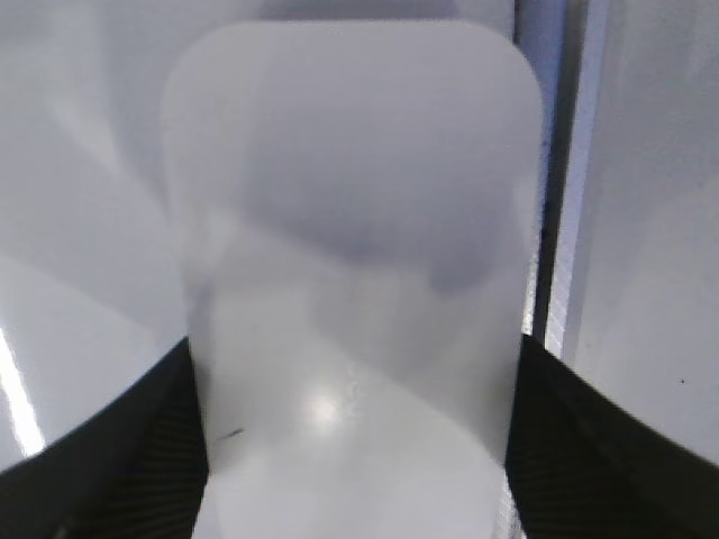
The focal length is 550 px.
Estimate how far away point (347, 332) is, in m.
0.100
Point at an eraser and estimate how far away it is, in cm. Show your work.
Position in the image: (361, 257)
Endpoints: (183, 279), (528, 279)
Size in the image = 528 − 183 = 345 px
Actual size ≈ 6.2 cm
Depth = focal length × actual size / size in the image = 550 × 6.2 / 345 = 9.9 cm
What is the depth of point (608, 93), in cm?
13.5
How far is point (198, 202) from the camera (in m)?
0.095
